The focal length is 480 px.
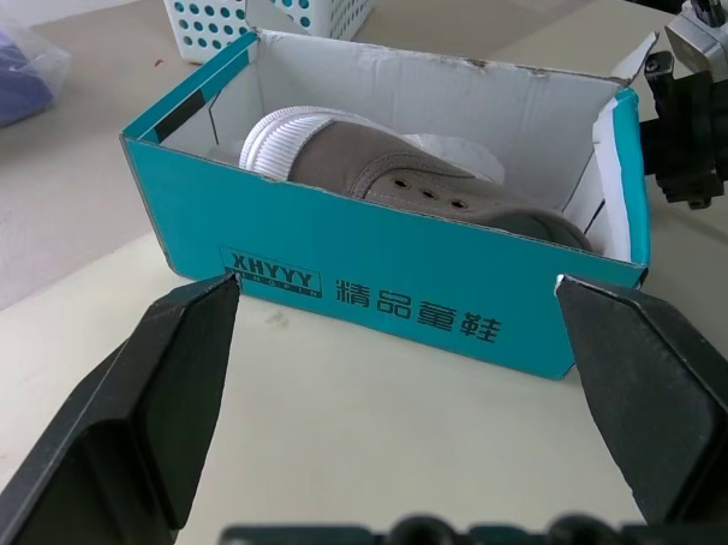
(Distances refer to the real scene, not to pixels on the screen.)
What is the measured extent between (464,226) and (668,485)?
4.74 inches

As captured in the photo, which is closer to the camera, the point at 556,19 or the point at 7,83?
the point at 7,83

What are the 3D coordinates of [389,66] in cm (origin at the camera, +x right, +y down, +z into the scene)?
(1.5, -12.5, 28.4)

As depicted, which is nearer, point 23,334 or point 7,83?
point 23,334

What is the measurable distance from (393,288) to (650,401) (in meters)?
0.149

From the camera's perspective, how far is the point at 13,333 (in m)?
0.234

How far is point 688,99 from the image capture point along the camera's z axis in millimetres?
238

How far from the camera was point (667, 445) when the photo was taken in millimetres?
68

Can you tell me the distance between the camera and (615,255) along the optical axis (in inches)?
7.52

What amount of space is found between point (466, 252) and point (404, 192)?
4.2 cm

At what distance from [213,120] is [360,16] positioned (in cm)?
32.3

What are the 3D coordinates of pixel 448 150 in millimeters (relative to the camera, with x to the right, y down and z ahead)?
(50, -73, 282)

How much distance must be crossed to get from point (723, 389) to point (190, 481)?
0.078m

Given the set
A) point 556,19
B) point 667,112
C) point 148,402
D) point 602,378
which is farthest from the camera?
point 556,19

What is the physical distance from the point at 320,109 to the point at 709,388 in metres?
0.223

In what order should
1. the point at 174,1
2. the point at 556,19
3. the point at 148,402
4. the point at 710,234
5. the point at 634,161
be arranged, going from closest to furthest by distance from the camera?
the point at 148,402 → the point at 634,161 → the point at 710,234 → the point at 174,1 → the point at 556,19

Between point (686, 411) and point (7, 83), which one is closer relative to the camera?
point (686, 411)

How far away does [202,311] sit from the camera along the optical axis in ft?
0.263

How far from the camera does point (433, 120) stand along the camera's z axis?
0.966ft

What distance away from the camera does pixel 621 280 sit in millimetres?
168

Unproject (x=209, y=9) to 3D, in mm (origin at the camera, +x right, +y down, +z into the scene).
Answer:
(-139, -237, 416)

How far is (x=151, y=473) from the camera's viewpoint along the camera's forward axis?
6.3cm

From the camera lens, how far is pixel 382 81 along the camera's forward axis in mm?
290
